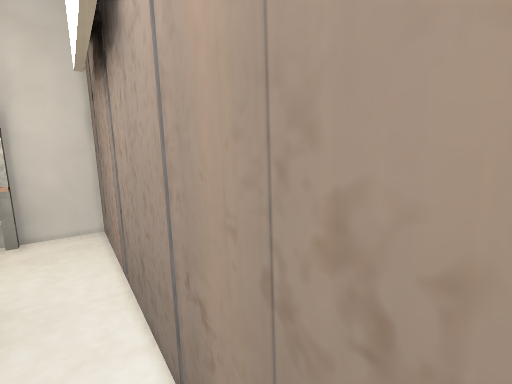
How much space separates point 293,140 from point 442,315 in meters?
0.154

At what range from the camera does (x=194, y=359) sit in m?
0.549

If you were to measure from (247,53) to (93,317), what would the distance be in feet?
3.482

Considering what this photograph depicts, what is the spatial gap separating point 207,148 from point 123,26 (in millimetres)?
595

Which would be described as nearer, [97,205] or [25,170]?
[25,170]

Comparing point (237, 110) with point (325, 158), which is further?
point (237, 110)

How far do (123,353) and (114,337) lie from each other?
9.4 cm

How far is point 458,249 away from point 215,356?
0.415 meters

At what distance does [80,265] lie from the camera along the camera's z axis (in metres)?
1.463

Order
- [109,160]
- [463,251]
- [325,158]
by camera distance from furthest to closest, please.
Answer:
[109,160], [325,158], [463,251]

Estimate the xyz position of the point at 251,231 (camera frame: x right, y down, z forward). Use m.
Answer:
(-0.005, 0.043, 0.316)

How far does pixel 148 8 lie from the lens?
55.2 cm

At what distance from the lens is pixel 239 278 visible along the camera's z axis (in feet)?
1.159

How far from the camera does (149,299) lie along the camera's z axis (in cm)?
87.6

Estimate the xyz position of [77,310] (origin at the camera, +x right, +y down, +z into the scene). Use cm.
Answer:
(-63.9, 42.4, 104.7)

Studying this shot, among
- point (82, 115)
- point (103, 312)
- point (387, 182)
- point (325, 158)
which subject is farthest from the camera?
point (82, 115)

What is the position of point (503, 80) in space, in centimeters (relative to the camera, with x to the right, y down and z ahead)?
(10.4, -4.7, 12.3)

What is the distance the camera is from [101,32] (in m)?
1.078

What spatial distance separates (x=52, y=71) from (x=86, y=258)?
1186 mm

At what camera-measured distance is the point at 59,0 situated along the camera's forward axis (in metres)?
1.792

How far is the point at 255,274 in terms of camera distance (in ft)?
1.048

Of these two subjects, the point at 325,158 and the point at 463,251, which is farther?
the point at 325,158

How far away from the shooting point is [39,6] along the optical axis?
68.70 inches
